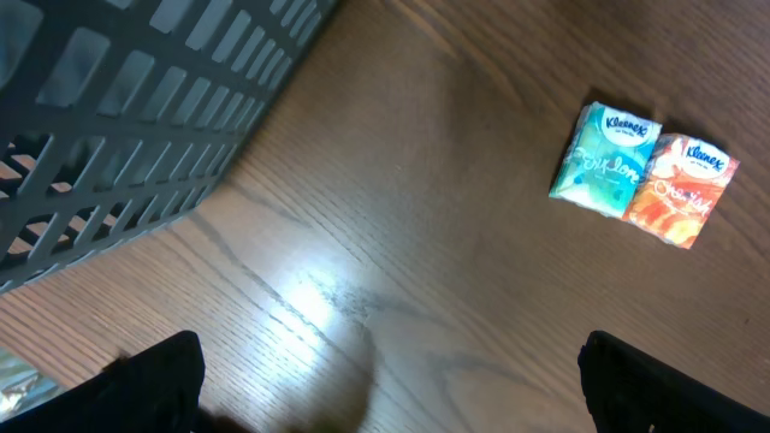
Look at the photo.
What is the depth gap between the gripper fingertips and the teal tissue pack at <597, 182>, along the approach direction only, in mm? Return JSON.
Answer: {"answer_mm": 196}
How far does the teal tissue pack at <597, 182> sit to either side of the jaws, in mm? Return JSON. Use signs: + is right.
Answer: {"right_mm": 153}
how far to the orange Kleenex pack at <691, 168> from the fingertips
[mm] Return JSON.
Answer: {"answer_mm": 294}
